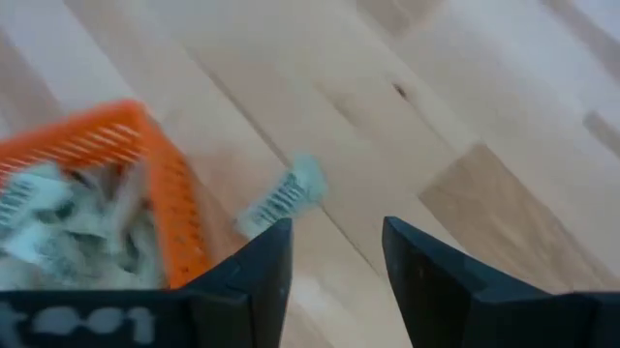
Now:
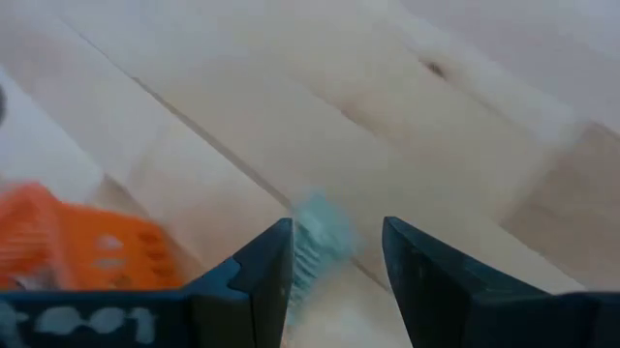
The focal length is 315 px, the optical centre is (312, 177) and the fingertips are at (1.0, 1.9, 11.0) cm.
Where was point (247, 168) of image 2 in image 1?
[258, 128]
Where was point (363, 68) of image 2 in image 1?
[353, 78]
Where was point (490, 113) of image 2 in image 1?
[427, 126]
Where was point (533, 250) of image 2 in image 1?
[437, 220]
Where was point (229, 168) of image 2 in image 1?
[246, 127]
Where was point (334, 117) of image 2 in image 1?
[327, 107]
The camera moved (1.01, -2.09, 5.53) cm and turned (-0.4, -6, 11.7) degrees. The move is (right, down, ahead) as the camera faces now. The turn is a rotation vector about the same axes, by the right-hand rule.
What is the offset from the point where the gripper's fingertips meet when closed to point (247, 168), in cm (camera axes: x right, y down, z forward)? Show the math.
In image 1: (258, 128)
Lens distortion: small
With the camera's turn undone = (258, 128) rotated by (0.4, 6, -11.7) degrees = (282, 135)
Shift in x = 282 − 247 = 35 px
Pixels from centre = 282 − 312 = -30 px
Depth = (focal length × move right − pixels from centre × move ahead) / shift = (315 × 1.01 − (-30) × 5.53) / 35 = (318.15 − (-165.9)) / 35 = 484.05 / 35 = 13.8 cm
Right of the camera = (x − centre x) × depth / focal length = (247 − 312) × 13.8 / 315 = -2.8 cm
Down from the camera = (y − centre y) × depth / focal length = (168 − 177) × 13.8 / 315 = -0.4 cm
From the fingertips = (right, down, depth) − fingertips = (-2.8, -0.4, 13.8) − (1.0, 1.9, 11.0) = (-3.8, -2.3, 2.8) cm
Is that point where the fingertips would close? no
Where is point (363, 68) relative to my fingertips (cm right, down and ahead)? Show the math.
In image 1: (353, 78)
Lens distortion: small
With the camera's turn undone = (353, 78) rotated by (0.4, 6, -11.7) degrees = (365, 64)
Shift in y = 64 − 68 = -4 px, too small to triangulate
Depth ≈ 12.3 cm
Right of the camera = (x − centre x) × depth / focal length = (363 − 312) × 12.3 / 315 = 2.0 cm
Down from the camera = (y − centre y) × depth / focal length = (68 − 177) × 12.3 / 315 = -4.3 cm
From the fingertips = (right, down, depth) − fingertips = (2.0, -4.3, 12.3) − (1.0, 1.9, 11.0) = (1.0, -6.2, 1.3) cm
Is that point where the fingertips would close? no
